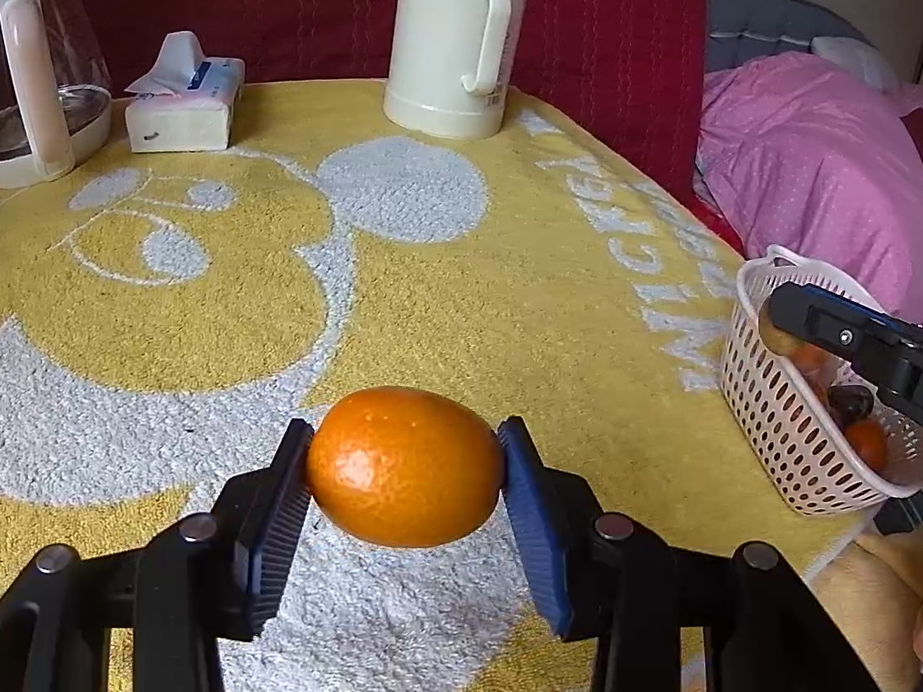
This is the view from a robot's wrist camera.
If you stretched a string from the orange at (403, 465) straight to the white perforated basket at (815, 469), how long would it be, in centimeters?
21.2
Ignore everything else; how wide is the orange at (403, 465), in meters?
0.043
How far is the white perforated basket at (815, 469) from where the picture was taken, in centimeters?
17.1
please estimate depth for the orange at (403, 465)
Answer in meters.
0.098
